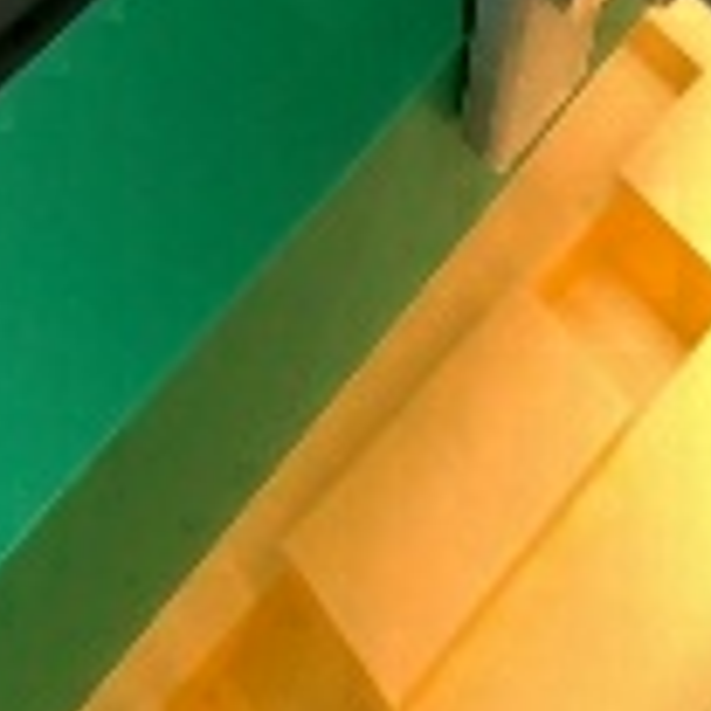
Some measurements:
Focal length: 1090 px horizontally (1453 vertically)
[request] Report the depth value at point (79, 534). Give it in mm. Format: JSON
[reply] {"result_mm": 112}
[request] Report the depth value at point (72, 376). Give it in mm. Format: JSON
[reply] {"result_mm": 110}
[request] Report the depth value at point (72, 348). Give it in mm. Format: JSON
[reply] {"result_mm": 111}
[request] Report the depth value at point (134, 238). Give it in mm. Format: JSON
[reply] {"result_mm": 117}
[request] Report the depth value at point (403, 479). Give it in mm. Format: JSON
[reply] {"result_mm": 225}
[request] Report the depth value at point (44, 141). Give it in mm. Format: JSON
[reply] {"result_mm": 121}
